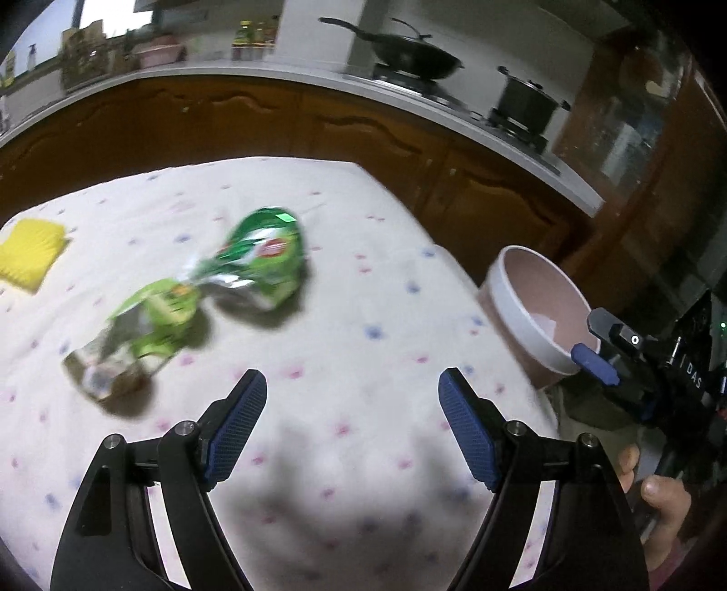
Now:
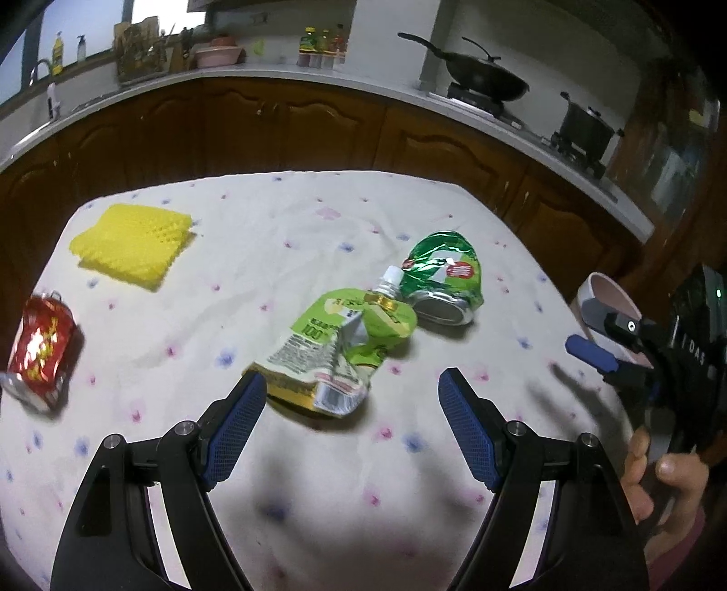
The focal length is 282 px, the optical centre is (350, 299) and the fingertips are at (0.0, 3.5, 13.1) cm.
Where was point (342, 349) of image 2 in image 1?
[126, 337]
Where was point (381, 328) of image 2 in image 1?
[158, 316]
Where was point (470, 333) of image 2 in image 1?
[292, 321]
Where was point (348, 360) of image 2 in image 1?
[136, 348]
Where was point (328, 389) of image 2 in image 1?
[94, 374]
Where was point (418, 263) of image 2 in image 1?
[234, 245]
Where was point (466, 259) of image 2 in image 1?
[284, 235]
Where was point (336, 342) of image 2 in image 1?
[112, 330]
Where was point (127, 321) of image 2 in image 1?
[15, 321]
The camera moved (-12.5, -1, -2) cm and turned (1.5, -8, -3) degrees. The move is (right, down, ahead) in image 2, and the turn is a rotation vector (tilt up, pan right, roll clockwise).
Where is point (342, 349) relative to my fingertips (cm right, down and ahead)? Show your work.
Match in image 1: (126, 337)
Lens distortion: too large to triangulate
Depth by eye ≈ 18.4 cm
Right of the camera = (x - centre x) × depth / focal length = (342 - 350) × 18.4 / 282 = -0.5 cm
Down from the camera = (y - centre y) × depth / focal length = (349 - 299) × 18.4 / 282 = 3.3 cm
Offset = (right, down, depth) - fingertips = (-0.5, 3.3, 18.4) - (0.0, 3.5, 13.1) = (-0.5, -0.2, 5.3) cm
Between the fingers? no
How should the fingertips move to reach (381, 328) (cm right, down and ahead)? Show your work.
Match in image 1: (158, 316)
Lens distortion: too large to triangulate
Depth by eye ≈ 19.3 cm
Right of the camera = (x - centre x) × depth / focal length = (381 - 350) × 19.3 / 282 = 2.1 cm
Down from the camera = (y - centre y) × depth / focal length = (328 - 299) × 19.3 / 282 = 2.0 cm
Offset = (right, down, depth) - fingertips = (2.1, 2.0, 19.3) - (0.0, 3.5, 13.1) = (2.1, -1.5, 6.2) cm
Between the fingers? no
